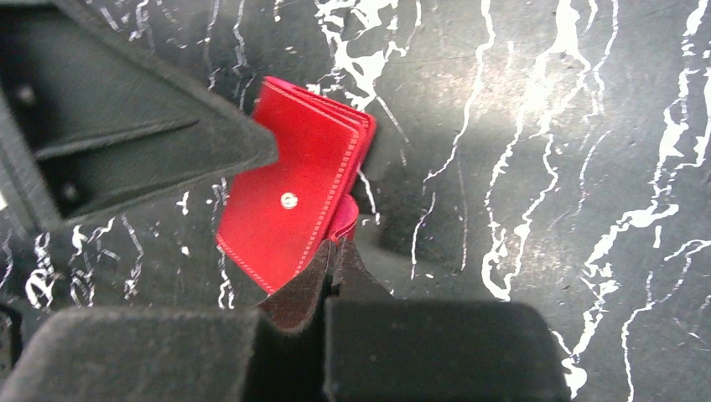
point (515, 203) further from lens than point (99, 291)
=> no
How far is point (144, 291) located from point (112, 36)?
=> Somewhere around 217 millimeters.
what depth is point (533, 249) at
=> It's 198 millimeters away.
Guess how far point (144, 291) is from the lens.
=> Looks like 272 millimeters.
